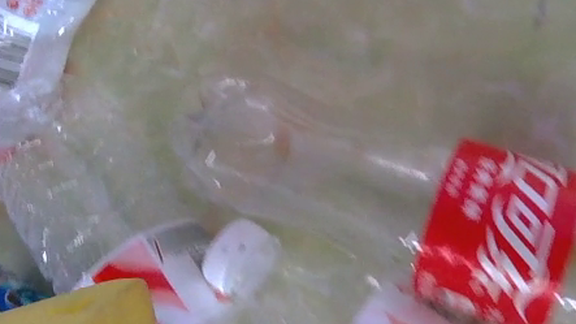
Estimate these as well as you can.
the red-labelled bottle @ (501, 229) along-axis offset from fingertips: 6.1 centimetres
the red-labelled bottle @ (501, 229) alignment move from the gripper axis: 4.5 centimetres right; 3.3 centimetres down
